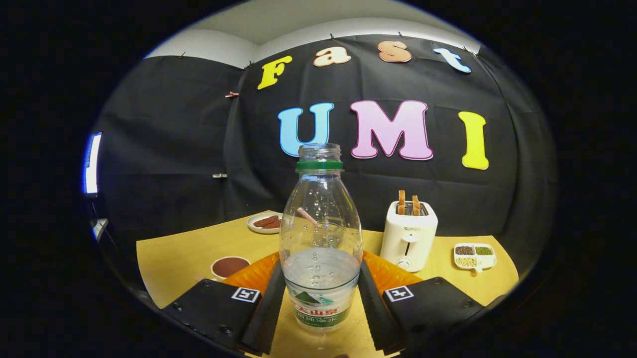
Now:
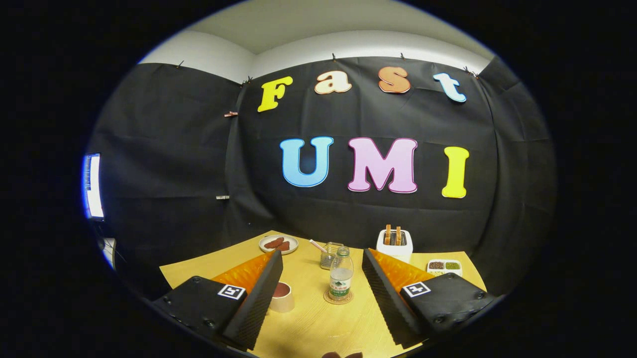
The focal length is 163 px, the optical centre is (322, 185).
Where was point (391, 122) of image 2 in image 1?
[396, 86]
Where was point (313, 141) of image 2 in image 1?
[312, 108]
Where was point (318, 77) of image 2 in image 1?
[317, 53]
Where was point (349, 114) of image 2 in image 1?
[350, 81]
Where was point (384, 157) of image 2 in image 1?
[391, 119]
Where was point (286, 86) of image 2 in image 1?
[286, 64]
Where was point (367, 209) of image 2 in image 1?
[375, 180]
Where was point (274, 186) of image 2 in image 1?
[272, 160]
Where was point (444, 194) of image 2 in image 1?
[464, 163]
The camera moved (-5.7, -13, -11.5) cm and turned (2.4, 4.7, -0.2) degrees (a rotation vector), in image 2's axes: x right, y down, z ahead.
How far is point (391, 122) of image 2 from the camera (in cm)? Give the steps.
In image 1: (396, 86)
Lens distortion: too large to triangulate
Estimated depth ≈ 71.2 cm
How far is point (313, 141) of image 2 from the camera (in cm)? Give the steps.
In image 1: (312, 108)
Lens distortion: too large to triangulate
Estimated depth ≈ 85.0 cm
